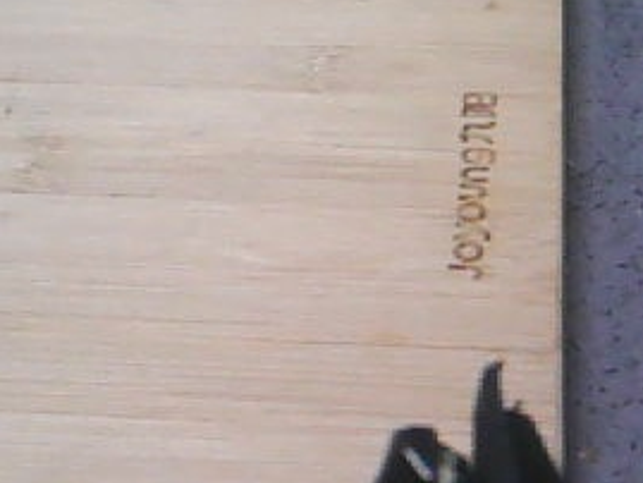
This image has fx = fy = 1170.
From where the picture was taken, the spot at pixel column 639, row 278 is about 30.5 centimetres away.
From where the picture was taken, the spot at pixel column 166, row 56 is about 35.8 centimetres away.
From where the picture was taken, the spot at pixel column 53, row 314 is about 29.5 centimetres away.
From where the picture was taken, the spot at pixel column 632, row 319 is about 29.7 centimetres away.
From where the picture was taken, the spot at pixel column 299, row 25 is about 36.4 centimetres away.
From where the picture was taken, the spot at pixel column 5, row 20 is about 37.7 centimetres away.
